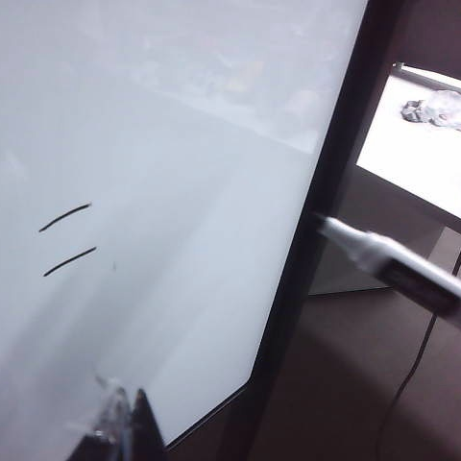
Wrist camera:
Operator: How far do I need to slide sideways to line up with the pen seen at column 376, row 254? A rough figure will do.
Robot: right: 8cm
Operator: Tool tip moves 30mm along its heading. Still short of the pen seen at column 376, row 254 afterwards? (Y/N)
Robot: Y
